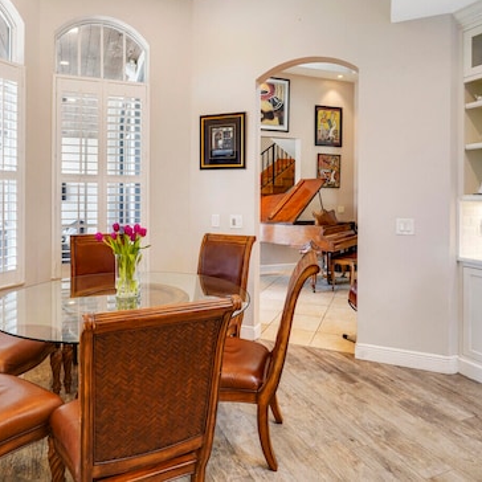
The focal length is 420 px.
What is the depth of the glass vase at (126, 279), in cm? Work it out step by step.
Endpoints: (128, 254), (128, 298)
Actual size ≈ 26.1 cm
Size in pixels = 298 − 254 = 44 px
Depth = focal length × actual size ÷ size in pixels = 420 × 26.1 ÷ 44 = 249.1 cm
